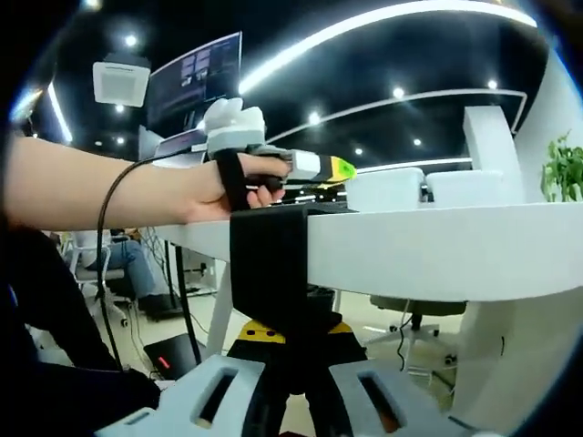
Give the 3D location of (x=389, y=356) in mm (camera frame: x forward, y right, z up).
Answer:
(806, 501, -784)

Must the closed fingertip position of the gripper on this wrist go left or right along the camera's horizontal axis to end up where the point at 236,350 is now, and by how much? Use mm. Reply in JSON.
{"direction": "left", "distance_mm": 38}

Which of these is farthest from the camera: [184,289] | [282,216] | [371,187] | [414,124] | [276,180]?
[414,124]

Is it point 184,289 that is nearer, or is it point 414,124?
point 184,289

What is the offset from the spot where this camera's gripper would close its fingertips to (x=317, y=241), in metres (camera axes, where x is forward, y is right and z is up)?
(-0.064, -0.006, 0.048)

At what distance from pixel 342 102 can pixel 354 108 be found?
251mm

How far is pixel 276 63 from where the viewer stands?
5.308ft

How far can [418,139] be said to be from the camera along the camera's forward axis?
3.490 meters

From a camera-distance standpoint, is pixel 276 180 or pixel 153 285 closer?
pixel 276 180

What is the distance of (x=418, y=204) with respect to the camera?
2.581 ft

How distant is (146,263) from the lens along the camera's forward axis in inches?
48.28

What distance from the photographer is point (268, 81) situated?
2421 millimetres

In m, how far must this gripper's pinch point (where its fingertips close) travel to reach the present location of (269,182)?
0.129

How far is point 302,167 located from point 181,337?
1207 millimetres

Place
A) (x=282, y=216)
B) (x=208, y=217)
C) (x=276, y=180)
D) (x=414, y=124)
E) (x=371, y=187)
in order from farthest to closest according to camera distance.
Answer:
(x=414, y=124) > (x=371, y=187) > (x=276, y=180) > (x=208, y=217) > (x=282, y=216)

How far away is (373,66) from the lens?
75.51 inches

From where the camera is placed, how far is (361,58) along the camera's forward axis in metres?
1.834

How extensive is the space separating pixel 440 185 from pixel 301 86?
2761 millimetres

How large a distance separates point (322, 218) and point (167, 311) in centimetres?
164.8

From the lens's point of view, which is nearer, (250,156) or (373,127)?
(250,156)

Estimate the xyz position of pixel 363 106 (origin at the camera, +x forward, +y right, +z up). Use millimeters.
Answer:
(2661, 1027, 1864)

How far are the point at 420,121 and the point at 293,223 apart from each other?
4.161 m

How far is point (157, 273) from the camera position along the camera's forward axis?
1.367 meters

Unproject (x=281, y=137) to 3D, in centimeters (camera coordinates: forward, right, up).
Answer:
(391.1, -44.6, 178.8)

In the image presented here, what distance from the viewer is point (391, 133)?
3537mm

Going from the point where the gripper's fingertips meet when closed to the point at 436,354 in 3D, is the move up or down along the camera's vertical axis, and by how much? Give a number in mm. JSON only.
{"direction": "down", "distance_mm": 716}

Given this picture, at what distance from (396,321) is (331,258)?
1.626 m
